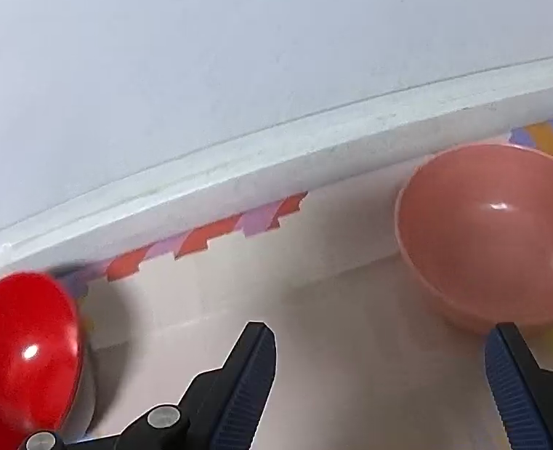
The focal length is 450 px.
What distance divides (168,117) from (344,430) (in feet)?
0.67

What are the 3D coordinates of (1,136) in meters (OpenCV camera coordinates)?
(-0.171, -0.051, 0.231)

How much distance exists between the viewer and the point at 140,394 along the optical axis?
250 mm

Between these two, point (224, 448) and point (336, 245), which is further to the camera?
point (336, 245)

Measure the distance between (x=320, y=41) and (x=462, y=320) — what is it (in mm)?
175

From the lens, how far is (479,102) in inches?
11.70

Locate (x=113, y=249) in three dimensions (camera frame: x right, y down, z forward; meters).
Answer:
(-0.116, 0.017, 0.302)

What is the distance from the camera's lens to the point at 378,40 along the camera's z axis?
0.840 ft

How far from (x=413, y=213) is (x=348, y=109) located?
90 mm

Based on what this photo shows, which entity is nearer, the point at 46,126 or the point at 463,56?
the point at 46,126

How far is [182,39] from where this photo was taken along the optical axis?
226mm

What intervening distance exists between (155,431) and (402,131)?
270mm

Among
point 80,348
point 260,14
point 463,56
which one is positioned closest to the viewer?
point 80,348

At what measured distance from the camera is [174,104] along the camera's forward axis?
0.838 ft

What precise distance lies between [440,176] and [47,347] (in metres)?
0.27

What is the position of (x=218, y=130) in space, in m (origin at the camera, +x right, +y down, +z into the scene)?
(-0.038, -0.059, 0.278)

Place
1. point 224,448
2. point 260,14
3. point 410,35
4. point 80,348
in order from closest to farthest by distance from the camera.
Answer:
point 224,448
point 80,348
point 260,14
point 410,35

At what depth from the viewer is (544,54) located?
0.953ft

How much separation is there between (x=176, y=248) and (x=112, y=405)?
11.2 cm

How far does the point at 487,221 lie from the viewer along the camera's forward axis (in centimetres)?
25.7

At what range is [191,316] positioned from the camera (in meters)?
0.27

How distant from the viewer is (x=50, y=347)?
255 millimetres

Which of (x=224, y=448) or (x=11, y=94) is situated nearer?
(x=224, y=448)
